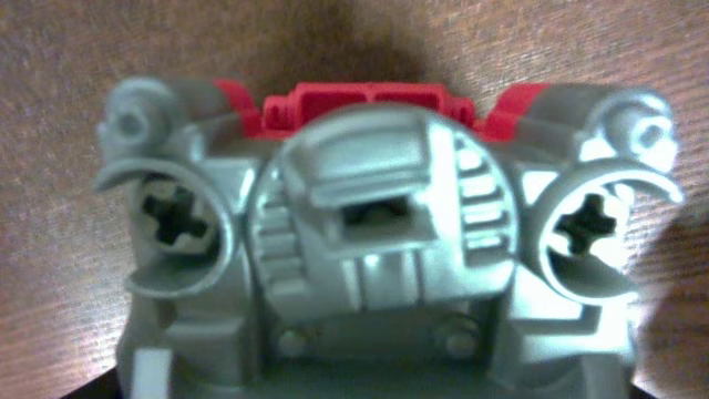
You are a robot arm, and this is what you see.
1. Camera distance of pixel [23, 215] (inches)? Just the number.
3.8
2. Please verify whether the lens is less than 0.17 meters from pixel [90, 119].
yep
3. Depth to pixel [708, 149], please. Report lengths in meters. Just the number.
0.089
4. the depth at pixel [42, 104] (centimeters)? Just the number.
8.8
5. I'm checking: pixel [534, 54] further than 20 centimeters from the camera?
nope
